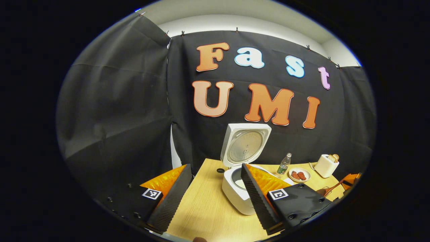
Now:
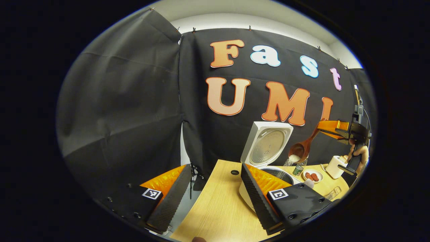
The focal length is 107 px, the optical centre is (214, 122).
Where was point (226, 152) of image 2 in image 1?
[213, 151]
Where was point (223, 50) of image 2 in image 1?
[209, 54]
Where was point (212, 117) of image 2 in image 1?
[199, 119]
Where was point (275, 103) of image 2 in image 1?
[258, 104]
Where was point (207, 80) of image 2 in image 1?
[193, 83]
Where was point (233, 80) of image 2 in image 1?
[217, 83]
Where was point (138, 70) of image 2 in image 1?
[128, 77]
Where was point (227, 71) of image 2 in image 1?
[212, 75]
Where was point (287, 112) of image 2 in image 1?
[270, 112]
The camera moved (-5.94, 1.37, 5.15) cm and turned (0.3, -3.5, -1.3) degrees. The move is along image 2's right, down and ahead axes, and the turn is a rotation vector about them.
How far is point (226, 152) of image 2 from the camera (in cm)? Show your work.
Same point in image 1: (213, 151)
Lens distortion: too large to triangulate
Estimated depth ≈ 88.0 cm
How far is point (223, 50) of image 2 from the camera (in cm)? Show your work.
Same point in image 1: (209, 54)
Lens distortion: too large to triangulate
Estimated depth ≈ 67.4 cm
